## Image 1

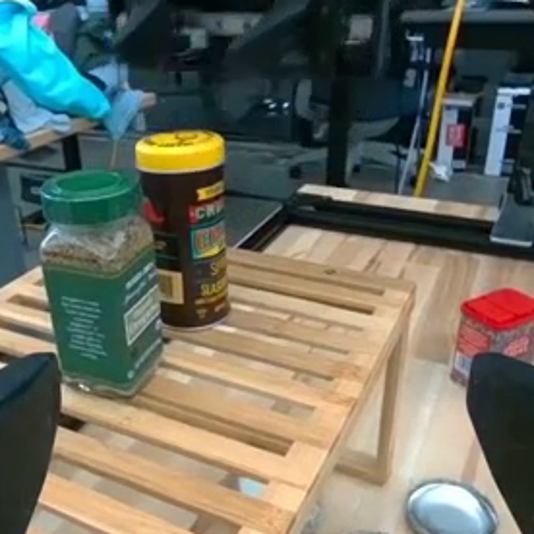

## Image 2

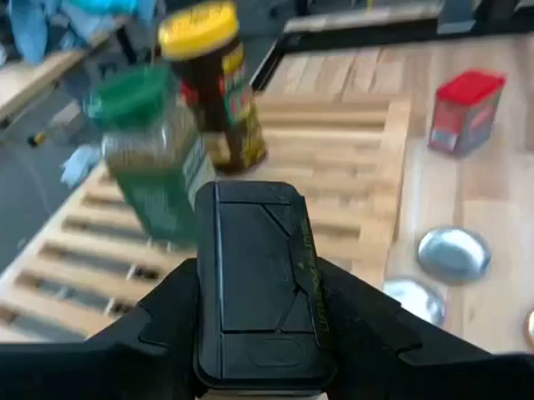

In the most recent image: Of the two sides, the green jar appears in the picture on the left.
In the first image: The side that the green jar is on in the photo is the left.
